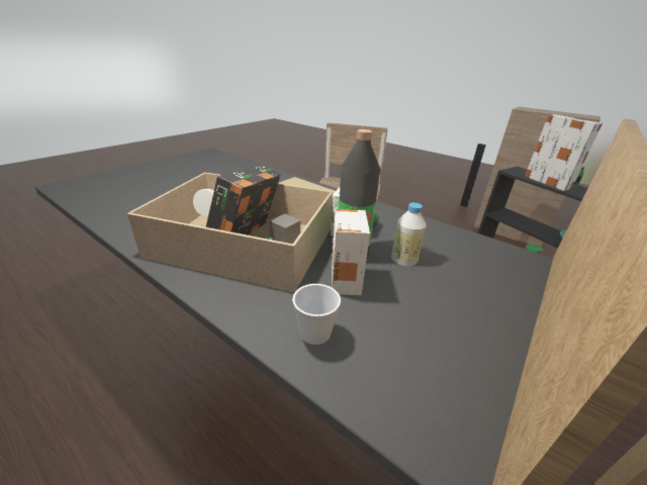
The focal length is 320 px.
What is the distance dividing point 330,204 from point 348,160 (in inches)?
7.97

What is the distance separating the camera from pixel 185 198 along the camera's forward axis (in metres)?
0.90

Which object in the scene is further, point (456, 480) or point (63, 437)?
point (63, 437)

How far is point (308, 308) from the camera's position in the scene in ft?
1.99

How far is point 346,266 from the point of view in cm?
65.7

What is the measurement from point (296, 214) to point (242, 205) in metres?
0.24

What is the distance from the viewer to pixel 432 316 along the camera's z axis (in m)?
0.65

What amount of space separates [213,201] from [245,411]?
991 mm

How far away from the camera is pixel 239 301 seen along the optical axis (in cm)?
66.4

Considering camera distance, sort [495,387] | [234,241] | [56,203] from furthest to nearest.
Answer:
[56,203] > [234,241] > [495,387]

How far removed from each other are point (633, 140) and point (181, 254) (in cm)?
85.9

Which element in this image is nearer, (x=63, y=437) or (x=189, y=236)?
(x=189, y=236)

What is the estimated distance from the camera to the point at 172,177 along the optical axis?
4.096 feet

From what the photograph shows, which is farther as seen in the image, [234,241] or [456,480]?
[234,241]

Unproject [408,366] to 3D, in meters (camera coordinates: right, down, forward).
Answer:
(0.146, 0.211, 0.546)

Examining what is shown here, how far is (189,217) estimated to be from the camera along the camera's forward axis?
92.8 centimetres

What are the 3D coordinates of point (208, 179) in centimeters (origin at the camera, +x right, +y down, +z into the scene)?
(-34.8, -19.2, 97.0)

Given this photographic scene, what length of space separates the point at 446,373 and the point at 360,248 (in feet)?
0.87

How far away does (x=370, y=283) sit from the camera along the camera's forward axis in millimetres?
735

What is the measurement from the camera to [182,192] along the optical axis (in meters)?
0.88

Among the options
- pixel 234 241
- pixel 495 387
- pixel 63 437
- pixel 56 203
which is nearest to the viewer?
pixel 495 387

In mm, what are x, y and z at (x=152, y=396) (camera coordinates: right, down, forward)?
(-726, 654, 1356)

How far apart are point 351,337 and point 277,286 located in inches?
7.99
